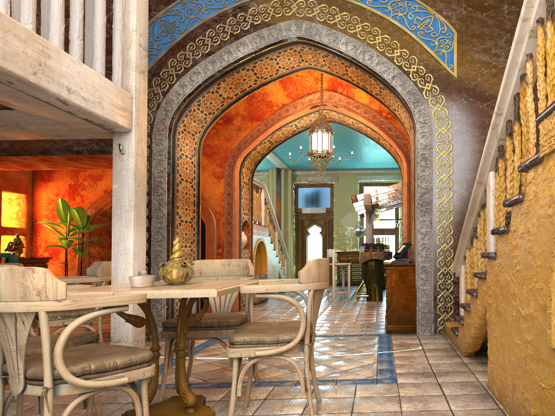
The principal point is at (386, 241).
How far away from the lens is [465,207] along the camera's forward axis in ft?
22.3

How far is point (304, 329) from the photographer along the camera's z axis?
312cm

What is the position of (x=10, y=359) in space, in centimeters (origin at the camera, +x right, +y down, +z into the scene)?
(-188, 59, 230)

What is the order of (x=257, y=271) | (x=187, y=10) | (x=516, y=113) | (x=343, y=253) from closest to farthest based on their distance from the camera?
(x=516, y=113), (x=187, y=10), (x=257, y=271), (x=343, y=253)

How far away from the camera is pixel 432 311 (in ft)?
21.9

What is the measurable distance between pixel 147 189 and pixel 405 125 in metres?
4.08

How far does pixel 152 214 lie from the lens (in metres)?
6.62

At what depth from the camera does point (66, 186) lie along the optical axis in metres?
9.88

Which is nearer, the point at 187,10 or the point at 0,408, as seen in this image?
the point at 0,408

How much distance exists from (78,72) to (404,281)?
15.1ft

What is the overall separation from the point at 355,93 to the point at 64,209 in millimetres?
6356

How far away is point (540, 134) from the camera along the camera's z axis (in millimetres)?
2634

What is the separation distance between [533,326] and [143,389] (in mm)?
2295

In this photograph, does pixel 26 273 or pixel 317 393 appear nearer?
pixel 26 273

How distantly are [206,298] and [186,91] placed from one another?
469 cm

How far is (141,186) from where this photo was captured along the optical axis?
15.6ft

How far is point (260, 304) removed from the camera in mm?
11213

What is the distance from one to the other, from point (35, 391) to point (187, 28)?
608cm

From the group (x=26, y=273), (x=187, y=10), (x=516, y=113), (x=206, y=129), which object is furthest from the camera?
(x=206, y=129)

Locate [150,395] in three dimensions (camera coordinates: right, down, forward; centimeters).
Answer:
(-163, 107, 321)

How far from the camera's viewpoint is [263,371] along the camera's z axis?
478cm

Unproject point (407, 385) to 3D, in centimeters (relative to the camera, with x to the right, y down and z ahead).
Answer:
(19, 130, 415)

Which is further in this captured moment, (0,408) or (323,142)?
(323,142)
